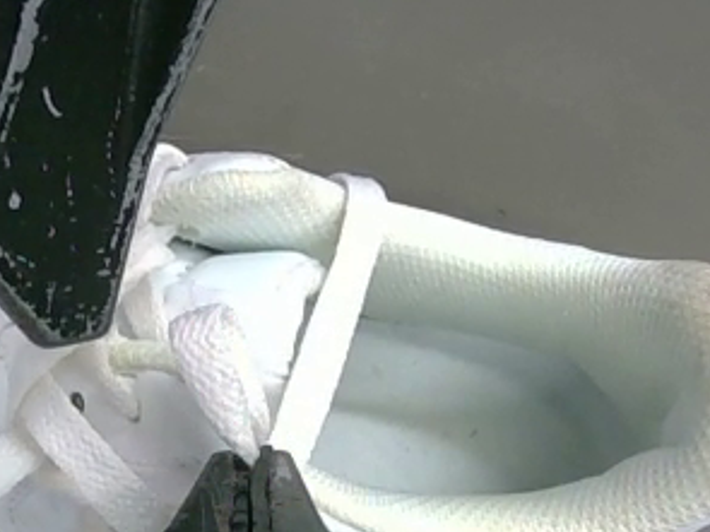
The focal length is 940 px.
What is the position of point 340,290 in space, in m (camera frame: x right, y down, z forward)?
(-0.003, 0.005, 0.172)

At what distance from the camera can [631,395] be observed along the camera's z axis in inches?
7.61

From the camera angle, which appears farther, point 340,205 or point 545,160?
point 545,160

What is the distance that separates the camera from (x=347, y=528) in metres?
0.166

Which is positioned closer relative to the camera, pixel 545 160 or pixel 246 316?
pixel 246 316

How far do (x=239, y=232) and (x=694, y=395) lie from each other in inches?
3.34

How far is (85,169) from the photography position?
117 millimetres

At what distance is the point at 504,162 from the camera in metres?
0.300

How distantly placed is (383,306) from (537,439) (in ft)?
0.194

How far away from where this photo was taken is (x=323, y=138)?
11.71 inches

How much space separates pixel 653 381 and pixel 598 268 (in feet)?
0.077

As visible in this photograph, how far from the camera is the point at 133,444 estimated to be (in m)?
0.154

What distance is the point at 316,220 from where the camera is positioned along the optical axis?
17.7cm

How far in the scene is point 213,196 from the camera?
167 mm

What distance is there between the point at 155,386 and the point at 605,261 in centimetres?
8.9

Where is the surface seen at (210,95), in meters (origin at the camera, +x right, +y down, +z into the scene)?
(-0.046, -0.054, 0.300)

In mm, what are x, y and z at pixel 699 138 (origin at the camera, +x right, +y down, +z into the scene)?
(105, -39, 309)

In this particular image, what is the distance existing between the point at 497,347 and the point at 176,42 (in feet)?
0.436

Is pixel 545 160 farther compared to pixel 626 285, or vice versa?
pixel 545 160

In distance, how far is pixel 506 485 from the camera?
0.756 feet
